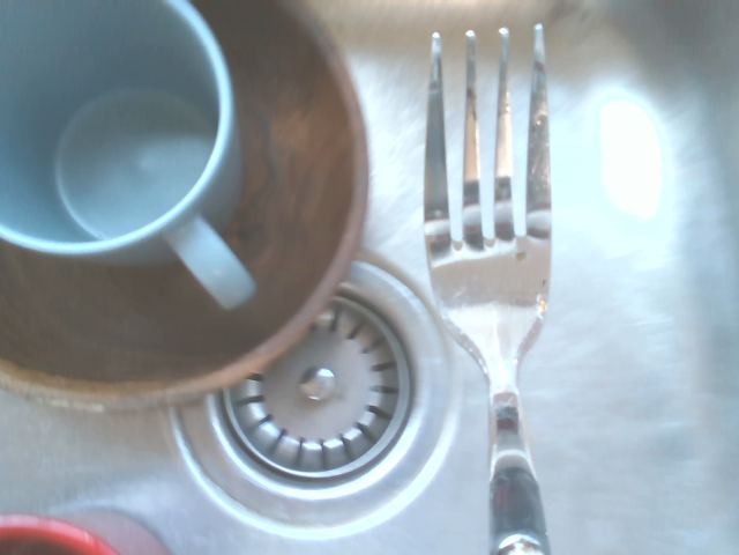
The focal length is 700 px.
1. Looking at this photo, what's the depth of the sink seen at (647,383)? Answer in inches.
approx. 11.3 inches
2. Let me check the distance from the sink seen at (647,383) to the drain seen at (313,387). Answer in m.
approx. 0.135 metres
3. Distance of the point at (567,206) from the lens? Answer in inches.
approx. 11.6 inches
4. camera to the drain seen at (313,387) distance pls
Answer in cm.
approx. 27.6 centimetres
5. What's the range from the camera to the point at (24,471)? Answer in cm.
approx. 26.5 centimetres
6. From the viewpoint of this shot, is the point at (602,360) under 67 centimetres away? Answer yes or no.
yes
